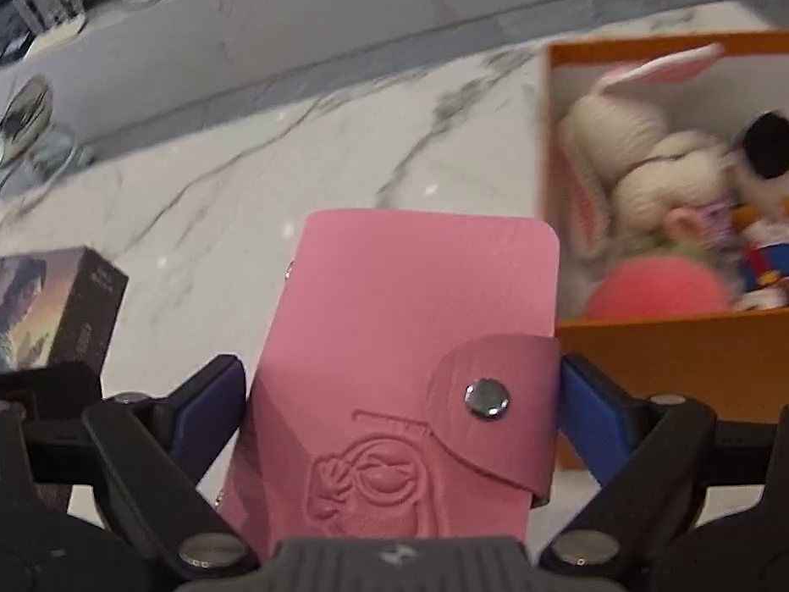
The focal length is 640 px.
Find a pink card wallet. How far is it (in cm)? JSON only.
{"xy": [367, 434], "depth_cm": 11.8}
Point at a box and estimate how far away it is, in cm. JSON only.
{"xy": [47, 308], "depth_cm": 17.1}
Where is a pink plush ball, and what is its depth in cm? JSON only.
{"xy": [645, 285], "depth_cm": 28.7}
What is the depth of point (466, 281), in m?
0.135
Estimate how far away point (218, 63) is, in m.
1.609
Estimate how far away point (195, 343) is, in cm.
42.0
